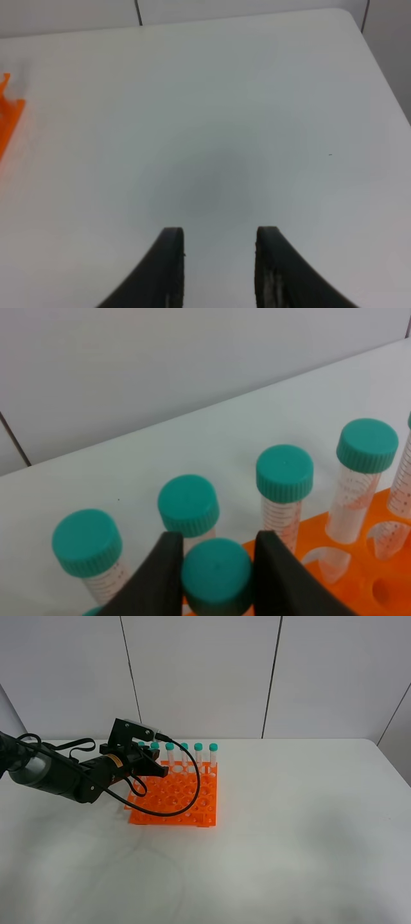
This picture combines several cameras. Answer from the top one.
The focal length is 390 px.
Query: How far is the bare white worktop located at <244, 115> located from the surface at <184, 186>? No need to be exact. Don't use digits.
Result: Fourteen centimetres
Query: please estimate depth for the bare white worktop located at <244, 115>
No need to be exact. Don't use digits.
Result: Fifty-four centimetres
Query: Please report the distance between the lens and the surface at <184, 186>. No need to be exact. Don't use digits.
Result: Forty-six centimetres
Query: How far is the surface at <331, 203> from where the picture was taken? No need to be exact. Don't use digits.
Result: Forty-three centimetres
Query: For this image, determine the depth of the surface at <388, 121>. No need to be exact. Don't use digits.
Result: Fifty-one centimetres
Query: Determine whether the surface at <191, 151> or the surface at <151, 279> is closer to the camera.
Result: The surface at <151, 279>
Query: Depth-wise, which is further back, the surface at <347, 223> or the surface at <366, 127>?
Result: The surface at <366, 127>
